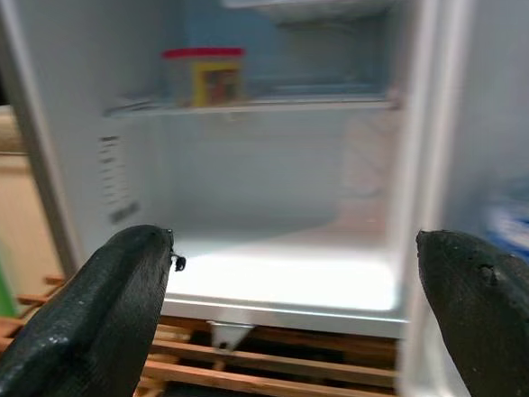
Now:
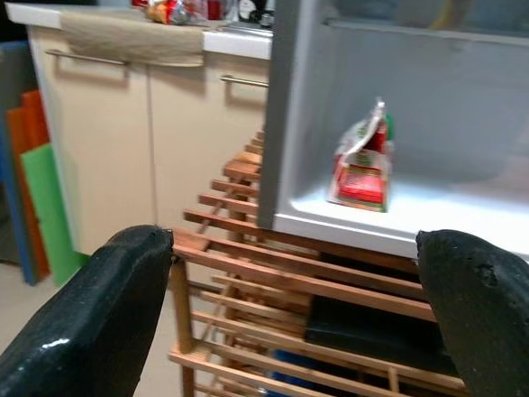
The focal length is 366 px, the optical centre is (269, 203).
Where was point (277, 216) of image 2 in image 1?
hidden
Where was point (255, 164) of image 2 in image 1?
hidden
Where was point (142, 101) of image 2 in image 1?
hidden
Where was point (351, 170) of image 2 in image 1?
hidden
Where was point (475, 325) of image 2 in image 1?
on the gripper
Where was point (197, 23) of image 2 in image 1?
hidden
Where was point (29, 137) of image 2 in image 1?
out of view
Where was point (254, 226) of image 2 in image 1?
hidden
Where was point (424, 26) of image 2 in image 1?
[190, 104]
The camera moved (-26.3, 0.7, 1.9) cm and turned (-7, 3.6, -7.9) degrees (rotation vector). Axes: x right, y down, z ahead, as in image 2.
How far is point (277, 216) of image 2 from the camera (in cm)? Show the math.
In image 1: hidden, so can't triangulate
Depth ≈ 40.6 cm
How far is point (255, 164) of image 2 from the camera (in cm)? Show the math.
In image 1: hidden, so can't triangulate
Depth ≈ 58.6 cm
